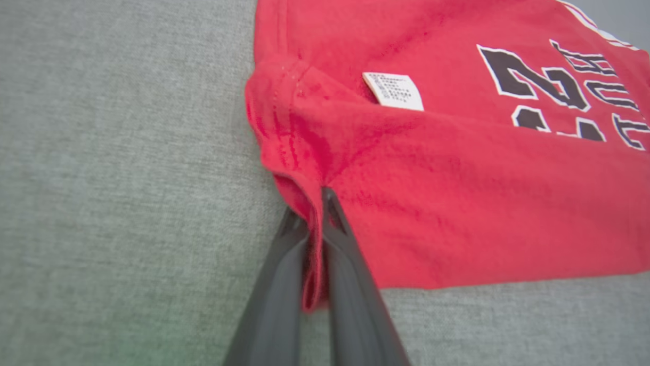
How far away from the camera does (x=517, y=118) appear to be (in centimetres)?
14.7

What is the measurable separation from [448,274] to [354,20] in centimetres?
13.7

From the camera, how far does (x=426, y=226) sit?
10.6 centimetres

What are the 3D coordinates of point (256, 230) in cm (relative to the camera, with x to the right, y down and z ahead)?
(-2.5, 1.7, 9.4)

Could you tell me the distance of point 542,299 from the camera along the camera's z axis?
0.112m

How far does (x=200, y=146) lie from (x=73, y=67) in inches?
2.56

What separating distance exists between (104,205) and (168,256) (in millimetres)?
28

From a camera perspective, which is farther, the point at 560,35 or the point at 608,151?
the point at 560,35

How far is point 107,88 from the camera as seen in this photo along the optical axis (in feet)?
0.330

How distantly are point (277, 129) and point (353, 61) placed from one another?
0.210 ft

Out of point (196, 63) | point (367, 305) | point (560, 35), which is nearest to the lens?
point (367, 305)

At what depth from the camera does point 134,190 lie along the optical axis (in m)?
0.089

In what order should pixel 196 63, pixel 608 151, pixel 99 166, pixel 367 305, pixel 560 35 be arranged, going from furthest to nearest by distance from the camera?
pixel 560 35 > pixel 608 151 > pixel 196 63 > pixel 99 166 > pixel 367 305

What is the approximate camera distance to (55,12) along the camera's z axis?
4.30 inches

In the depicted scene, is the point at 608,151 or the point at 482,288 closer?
the point at 482,288

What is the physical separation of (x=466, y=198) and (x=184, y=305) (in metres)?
0.117

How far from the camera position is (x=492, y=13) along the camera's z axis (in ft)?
0.632

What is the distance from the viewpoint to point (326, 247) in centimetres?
7.6

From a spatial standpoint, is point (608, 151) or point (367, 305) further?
point (608, 151)

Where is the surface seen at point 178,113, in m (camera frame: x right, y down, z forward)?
(-0.059, -0.028, 0.103)

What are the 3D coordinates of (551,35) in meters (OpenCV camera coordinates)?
(0.184, -0.120, 0.204)

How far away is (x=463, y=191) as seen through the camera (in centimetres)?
11.7

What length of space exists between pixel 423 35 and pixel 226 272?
0.168m
